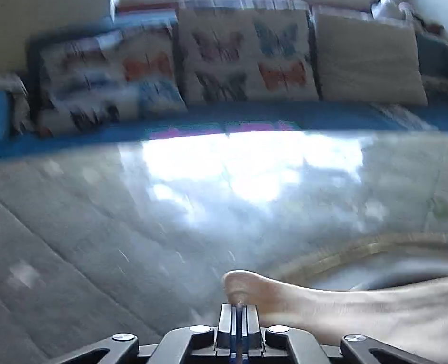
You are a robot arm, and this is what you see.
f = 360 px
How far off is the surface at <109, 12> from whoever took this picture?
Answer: That's 62.0 in.
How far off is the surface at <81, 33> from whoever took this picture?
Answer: That's 58.5 in.
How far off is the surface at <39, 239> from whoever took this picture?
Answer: That's 10.1 in.
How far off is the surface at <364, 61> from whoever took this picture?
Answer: That's 63.1 in.
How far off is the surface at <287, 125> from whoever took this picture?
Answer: That's 51.8 in.
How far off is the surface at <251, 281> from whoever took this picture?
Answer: That's 7.2 in.
